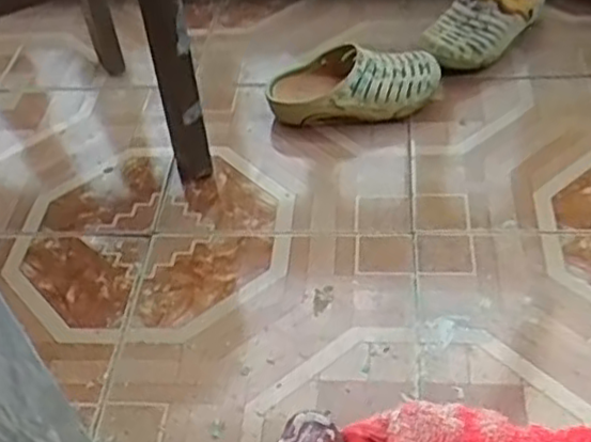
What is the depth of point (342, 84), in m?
0.92
